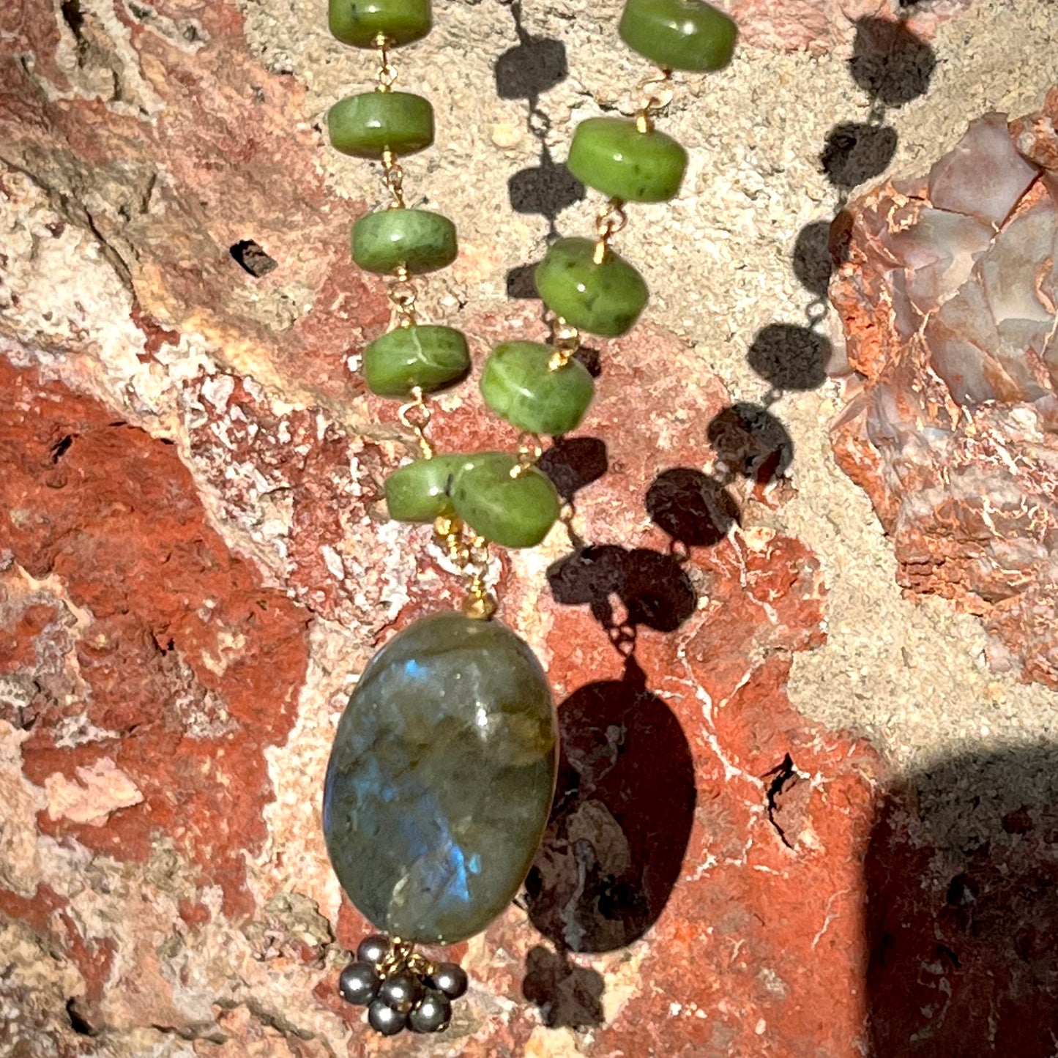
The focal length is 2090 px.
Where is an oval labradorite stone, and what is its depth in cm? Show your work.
Position in the image: (441, 777)
Edge pixels: (409, 939), (470, 619)
Size in pixels = sqrt((470 - 409)^2 + (939 - 619)^2) = 326 px
Physical size ≈ 2.9 cm
Depth = focal length * physical size / size in pixels = 2090 * 2.9 / 326 = 18.6 cm
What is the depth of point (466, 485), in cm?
18.4
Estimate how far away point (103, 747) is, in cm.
20.3
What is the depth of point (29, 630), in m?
0.202
